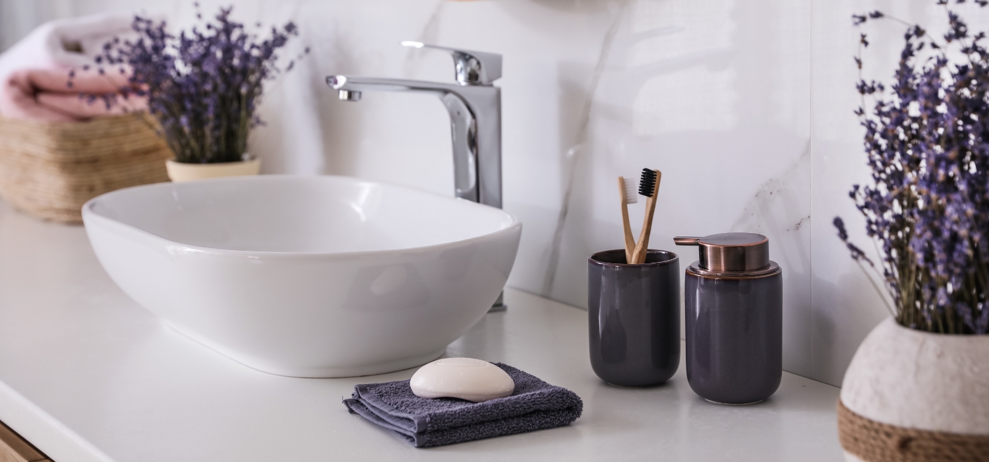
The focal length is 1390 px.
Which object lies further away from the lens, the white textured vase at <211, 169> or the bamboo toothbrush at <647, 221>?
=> white textured vase
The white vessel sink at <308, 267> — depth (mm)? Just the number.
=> 1164
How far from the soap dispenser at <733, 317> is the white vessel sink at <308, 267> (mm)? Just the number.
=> 353
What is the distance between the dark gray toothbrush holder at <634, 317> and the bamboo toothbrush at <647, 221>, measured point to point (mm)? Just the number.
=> 84
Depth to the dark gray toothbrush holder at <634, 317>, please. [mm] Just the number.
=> 1170
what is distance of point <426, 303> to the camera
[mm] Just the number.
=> 1211
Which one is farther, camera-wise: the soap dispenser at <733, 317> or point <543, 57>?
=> point <543, 57>
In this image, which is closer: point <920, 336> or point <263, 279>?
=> point <920, 336>
